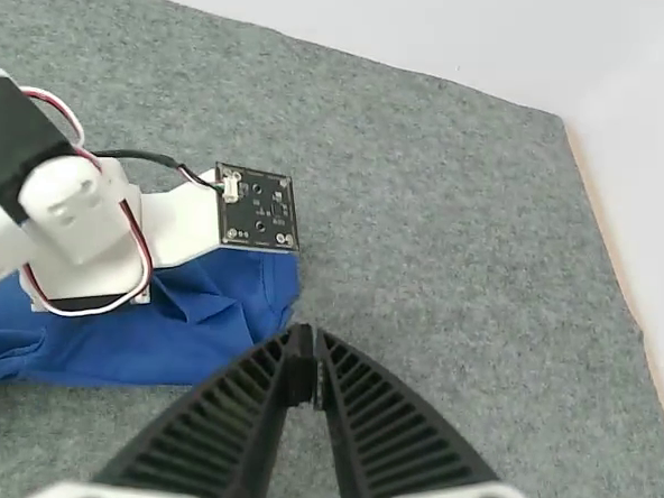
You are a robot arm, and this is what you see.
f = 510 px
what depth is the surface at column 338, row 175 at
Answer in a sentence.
Along the camera's viewing axis, the surface at column 338, row 175 is 478 millimeters out.
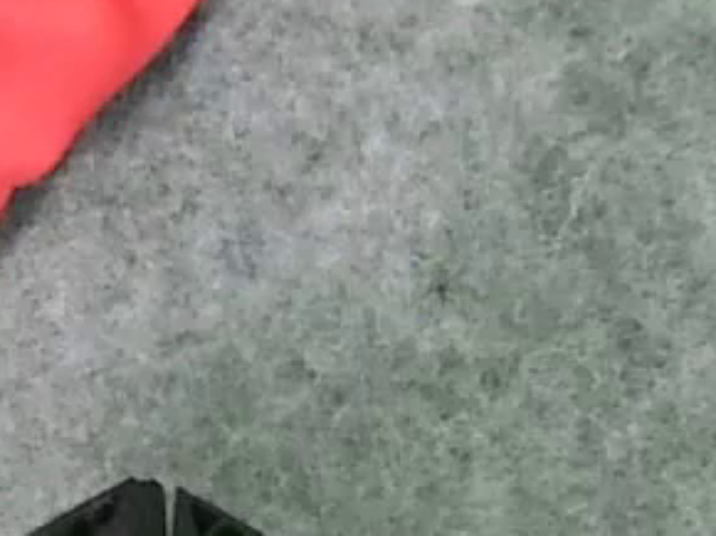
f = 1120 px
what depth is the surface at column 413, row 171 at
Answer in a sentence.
Along the camera's viewing axis, the surface at column 413, row 171 is 143 millimeters out.
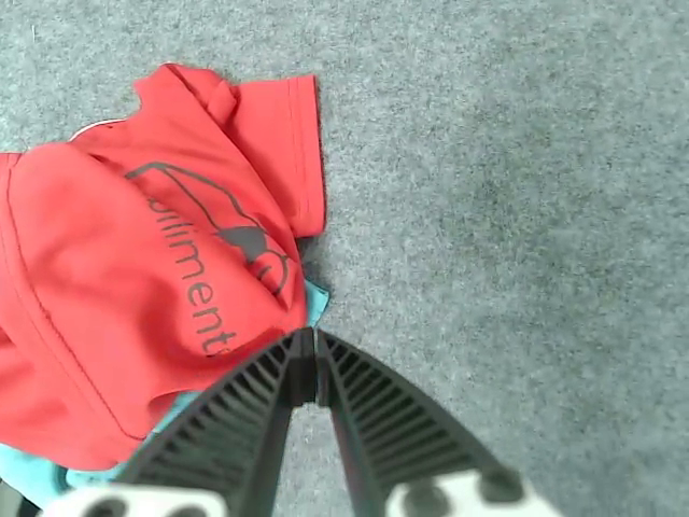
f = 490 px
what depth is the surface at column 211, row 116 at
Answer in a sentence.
Along the camera's viewing axis, the surface at column 211, row 116 is 276 millimeters out.
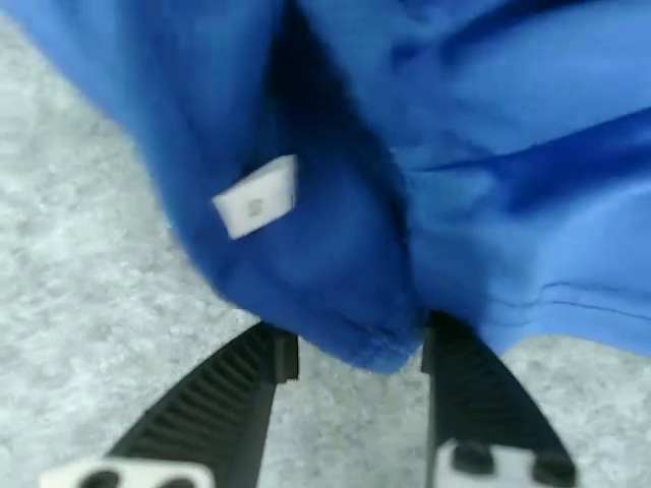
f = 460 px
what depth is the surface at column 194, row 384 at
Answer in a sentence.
Along the camera's viewing axis, the surface at column 194, row 384 is 99 millimeters out.
